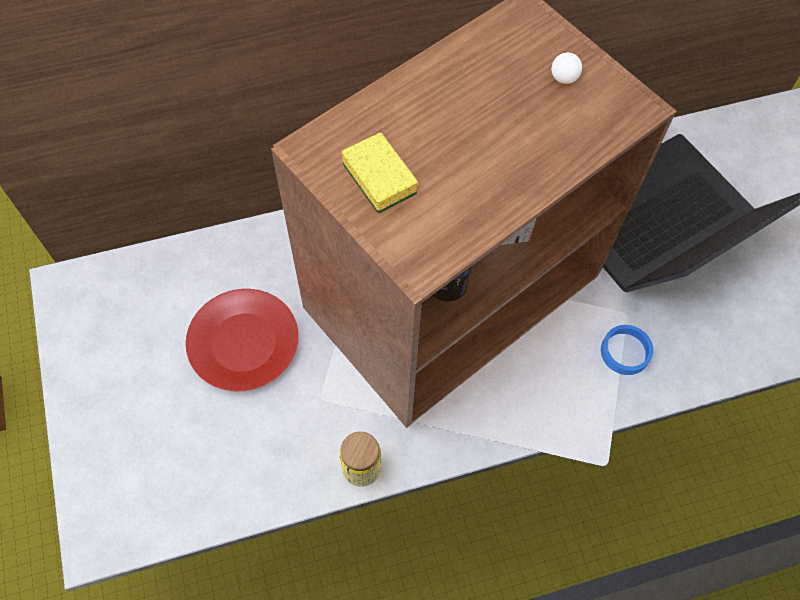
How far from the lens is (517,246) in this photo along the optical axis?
1377mm

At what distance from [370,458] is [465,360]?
28.8 centimetres

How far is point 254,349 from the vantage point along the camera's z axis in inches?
61.43

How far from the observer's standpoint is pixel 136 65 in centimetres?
145.3

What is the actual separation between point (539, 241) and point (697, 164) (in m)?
0.57

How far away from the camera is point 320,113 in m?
1.70

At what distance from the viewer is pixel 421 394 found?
4.978 ft

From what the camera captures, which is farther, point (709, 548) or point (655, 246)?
point (655, 246)

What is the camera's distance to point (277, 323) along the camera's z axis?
1.58 metres

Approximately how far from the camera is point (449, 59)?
1.24 metres

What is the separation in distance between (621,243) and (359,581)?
1.19 meters

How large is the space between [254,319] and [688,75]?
3.793ft

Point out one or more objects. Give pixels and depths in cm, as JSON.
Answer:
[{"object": "jar", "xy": [360, 458], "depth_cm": 136.5}, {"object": "ball", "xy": [566, 68], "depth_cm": 118.4}]

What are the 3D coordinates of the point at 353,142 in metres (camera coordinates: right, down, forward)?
(-0.064, -0.218, 1.167)

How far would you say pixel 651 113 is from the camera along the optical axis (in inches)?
47.11

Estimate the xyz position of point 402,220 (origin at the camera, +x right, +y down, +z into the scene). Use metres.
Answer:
(0.003, -0.105, 1.111)

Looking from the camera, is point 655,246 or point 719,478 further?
point 719,478

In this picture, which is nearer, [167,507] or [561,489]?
[167,507]
